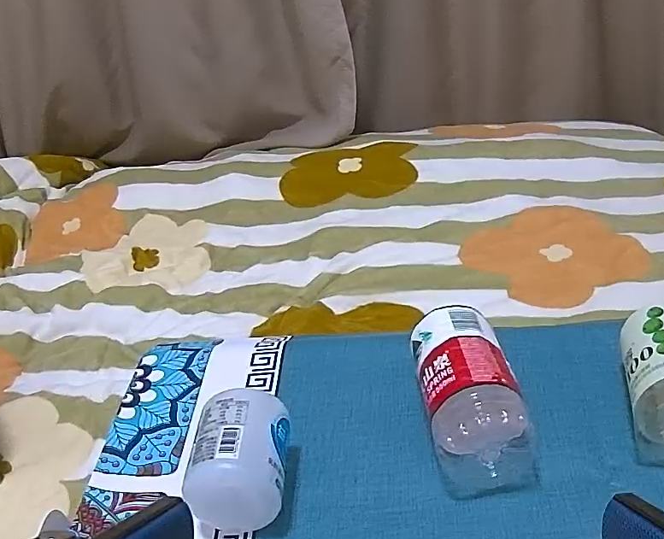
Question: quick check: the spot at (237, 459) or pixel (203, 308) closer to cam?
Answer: Pretty sure it's the spot at (237, 459).

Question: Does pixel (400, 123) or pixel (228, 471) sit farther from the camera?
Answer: Pixel (400, 123).

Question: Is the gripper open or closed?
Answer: The gripper is open, with its jaws wide apart.

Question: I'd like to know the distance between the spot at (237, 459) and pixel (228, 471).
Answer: It's about 0.9 cm.

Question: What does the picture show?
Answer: Three plastic bottles lie on a mostly blue patterned cloth on a bed with striped, flowered bedding, with a grey-brown curtain behind and gripper jaws at the bottom edge.

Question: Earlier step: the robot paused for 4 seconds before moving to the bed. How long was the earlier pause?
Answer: 4 seconds

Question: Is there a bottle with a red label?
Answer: Yes, there is.

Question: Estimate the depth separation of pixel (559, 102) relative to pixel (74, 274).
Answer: Pixel (559, 102) is farther by 31.9 cm.

